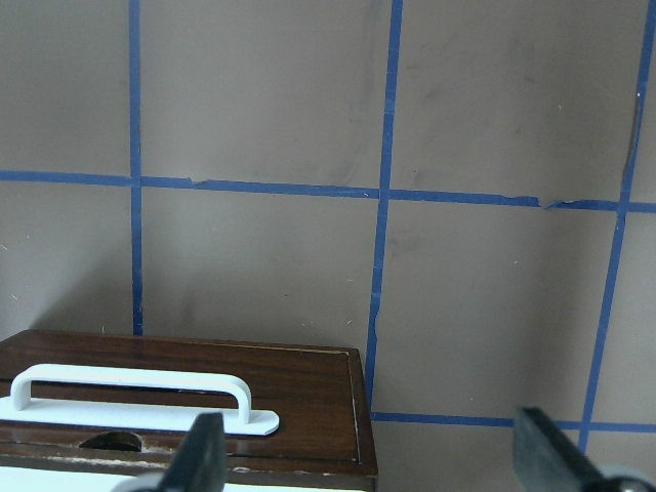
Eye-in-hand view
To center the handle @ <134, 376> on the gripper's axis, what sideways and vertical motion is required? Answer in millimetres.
Shift 148 mm to the left and 47 mm down.
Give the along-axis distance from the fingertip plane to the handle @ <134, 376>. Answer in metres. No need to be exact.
Roughly 0.17 m ahead of the tips.
